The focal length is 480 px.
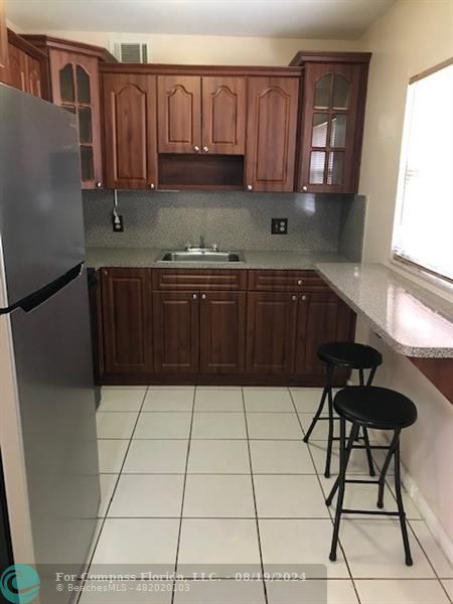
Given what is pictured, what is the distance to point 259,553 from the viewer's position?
1966 millimetres

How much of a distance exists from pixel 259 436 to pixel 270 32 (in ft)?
8.92

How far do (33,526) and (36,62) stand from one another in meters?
2.73

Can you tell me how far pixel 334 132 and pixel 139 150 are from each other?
1.36m

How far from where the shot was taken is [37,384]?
1.33 meters

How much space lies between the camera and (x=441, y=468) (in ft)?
6.77

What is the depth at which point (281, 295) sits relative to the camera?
10.9ft

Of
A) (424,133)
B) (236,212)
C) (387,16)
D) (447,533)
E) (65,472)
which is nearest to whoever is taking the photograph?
(65,472)

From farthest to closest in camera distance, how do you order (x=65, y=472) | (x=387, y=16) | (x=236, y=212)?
(x=236, y=212)
(x=387, y=16)
(x=65, y=472)

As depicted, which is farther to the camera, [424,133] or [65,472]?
[424,133]

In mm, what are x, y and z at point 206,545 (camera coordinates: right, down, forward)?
(-83, 1023, 2002)

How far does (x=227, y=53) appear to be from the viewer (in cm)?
345

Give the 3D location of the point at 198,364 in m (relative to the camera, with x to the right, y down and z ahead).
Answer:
(-0.20, 0.46, 3.45)

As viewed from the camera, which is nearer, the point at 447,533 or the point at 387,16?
the point at 447,533

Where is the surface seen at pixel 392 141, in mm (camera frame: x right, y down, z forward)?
(958, -929, 2752)

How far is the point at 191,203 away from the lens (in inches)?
148

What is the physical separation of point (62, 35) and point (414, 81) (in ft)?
7.91

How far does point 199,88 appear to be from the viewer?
3213 mm

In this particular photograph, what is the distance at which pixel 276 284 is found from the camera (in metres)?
3.32

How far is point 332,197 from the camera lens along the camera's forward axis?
12.4 feet

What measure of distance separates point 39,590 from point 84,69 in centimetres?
295

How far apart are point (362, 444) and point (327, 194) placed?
1945 millimetres

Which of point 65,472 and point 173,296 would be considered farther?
point 173,296
